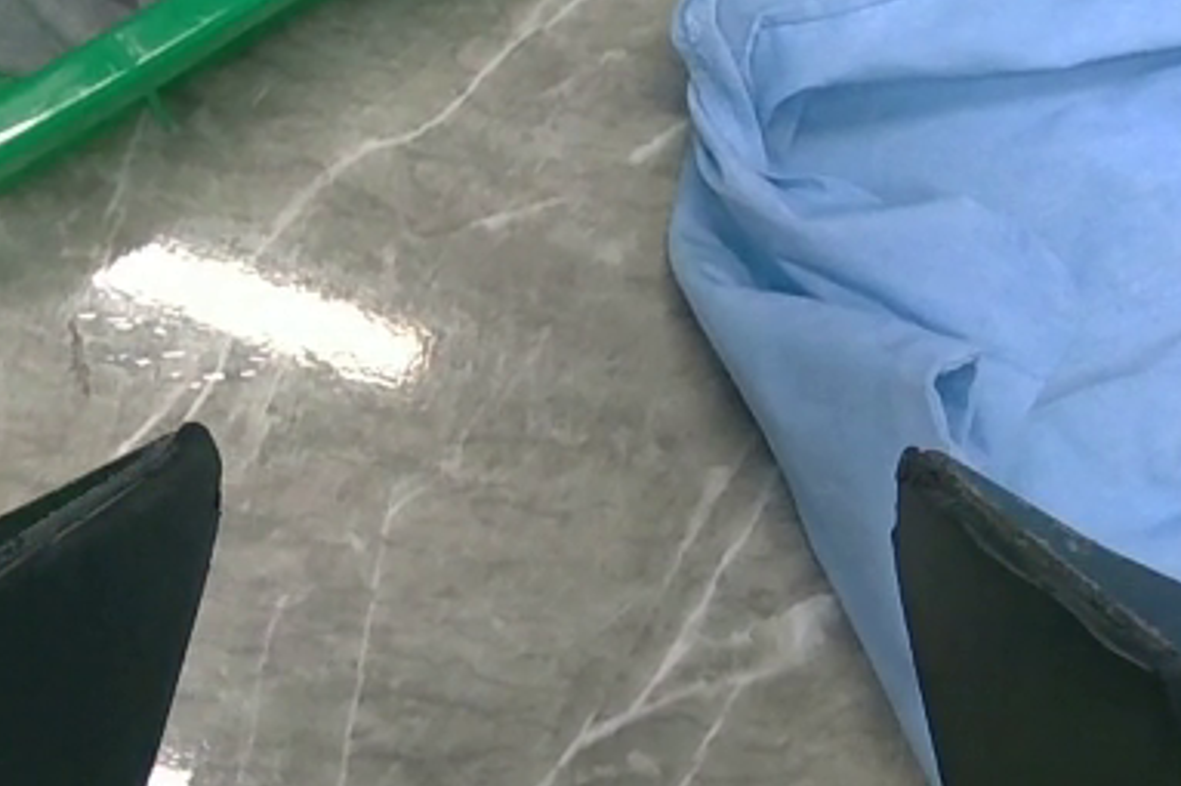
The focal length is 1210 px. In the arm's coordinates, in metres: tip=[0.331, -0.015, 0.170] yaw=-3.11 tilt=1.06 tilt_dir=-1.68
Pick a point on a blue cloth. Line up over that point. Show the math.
Blue cloth: at (1142, 161)
Going straight down, the gripper lands at: (428, 496)
Offset right in the picture ≈ 0.179 m
Offset up in the picture ≈ 0.088 m
Picture right, in the arm's axes = (cos(yaw), sin(yaw)) = (cos(-3.11), sin(-3.11)) = (-1.000, -0.032)
Picture up, in the arm's axes = (-sin(yaw), cos(yaw)) = (0.032, -1.000)
Move = offset right × picture right + offset up × picture up = 0.179 × (-1.000, -0.032) + 0.088 × (0.032, -1.000) = (-0.176, -0.094) m
New position = tip + move = (0.331, -0.015) + (-0.176, -0.094) = (0.155, -0.109) m
Distance to move = √((-0.176)² + (-0.094)²) = 0.200 m
Lined up already (within 0.02 m)? 0.200 ≥ 0.02, so no
